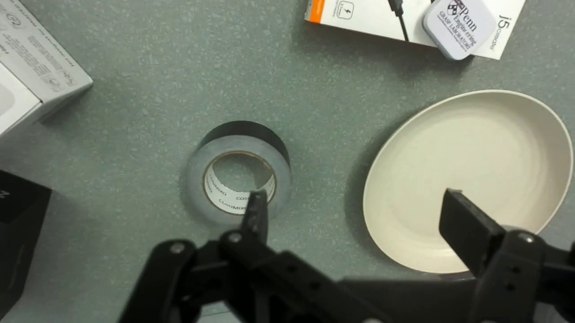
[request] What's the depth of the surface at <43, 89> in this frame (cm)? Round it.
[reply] Roughly 28 centimeters.
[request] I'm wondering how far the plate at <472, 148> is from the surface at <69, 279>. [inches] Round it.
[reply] About 23 inches apart.
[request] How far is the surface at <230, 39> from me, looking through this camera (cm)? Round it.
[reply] Somewhere near 34 centimeters.
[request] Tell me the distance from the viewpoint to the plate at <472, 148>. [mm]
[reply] About 414 millimeters.
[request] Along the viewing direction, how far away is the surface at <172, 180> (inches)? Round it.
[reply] Estimated at 16 inches.
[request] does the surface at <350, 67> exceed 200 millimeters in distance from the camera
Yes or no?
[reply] Yes.
